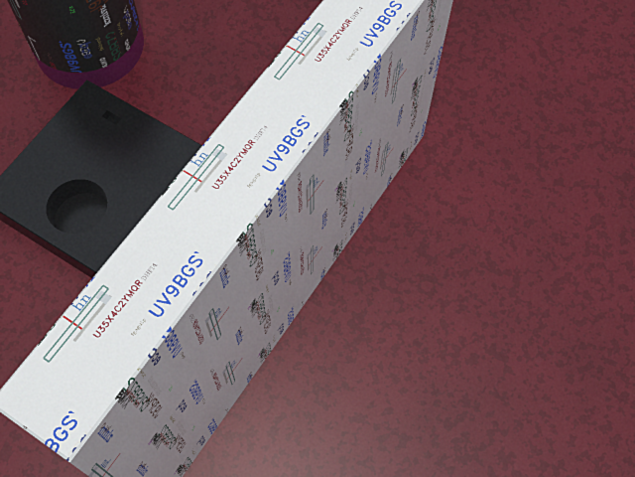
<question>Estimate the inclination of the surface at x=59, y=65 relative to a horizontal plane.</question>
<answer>About 90 deg.</answer>
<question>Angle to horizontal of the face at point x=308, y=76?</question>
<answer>About 0 deg.</answer>
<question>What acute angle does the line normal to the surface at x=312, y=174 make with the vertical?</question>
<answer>About 90 deg.</answer>
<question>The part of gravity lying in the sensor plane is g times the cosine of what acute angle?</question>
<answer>About 65 deg.</answer>
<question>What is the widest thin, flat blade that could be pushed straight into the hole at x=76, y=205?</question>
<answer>About 1 in.</answer>
